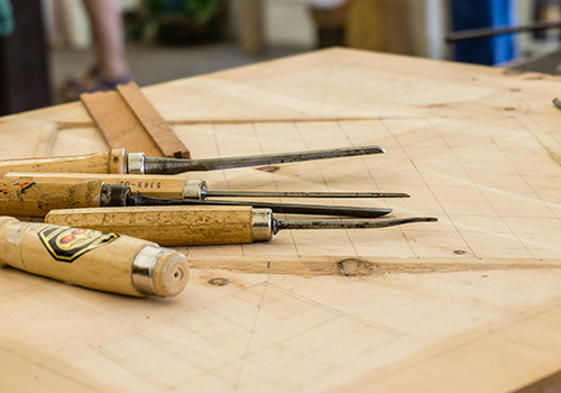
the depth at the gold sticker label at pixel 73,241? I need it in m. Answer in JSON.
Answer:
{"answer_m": 0.621}
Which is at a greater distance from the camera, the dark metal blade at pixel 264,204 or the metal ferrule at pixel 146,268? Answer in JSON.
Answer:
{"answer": "dark metal blade"}
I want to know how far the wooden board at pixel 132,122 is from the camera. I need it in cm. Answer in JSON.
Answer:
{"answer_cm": 91.0}
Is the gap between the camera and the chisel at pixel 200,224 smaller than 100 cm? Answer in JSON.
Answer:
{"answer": true}
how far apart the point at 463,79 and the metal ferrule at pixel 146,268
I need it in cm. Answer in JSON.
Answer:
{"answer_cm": 53.8}
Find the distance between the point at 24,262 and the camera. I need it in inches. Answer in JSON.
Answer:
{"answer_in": 24.9}
